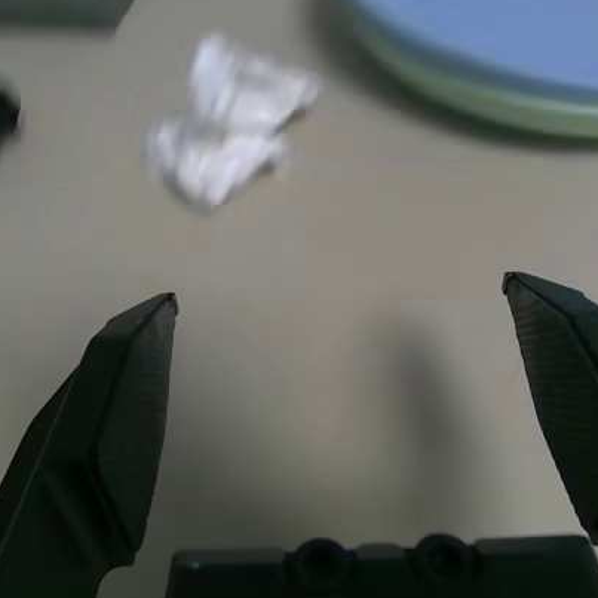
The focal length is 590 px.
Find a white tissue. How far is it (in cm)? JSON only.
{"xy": [211, 149], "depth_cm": 20.4}
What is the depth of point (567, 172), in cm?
20.7
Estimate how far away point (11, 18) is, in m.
0.28
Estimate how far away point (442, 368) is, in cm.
16.6
